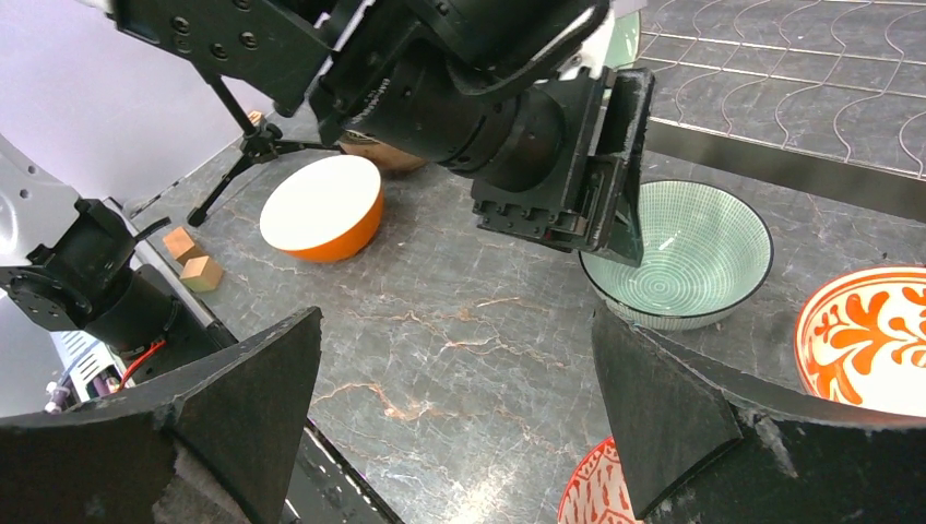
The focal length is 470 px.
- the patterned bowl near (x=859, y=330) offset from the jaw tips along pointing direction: 2.2 in
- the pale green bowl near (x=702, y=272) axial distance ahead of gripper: 4.6 in
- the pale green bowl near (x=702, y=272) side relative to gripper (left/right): Right
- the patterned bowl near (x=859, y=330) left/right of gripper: Right
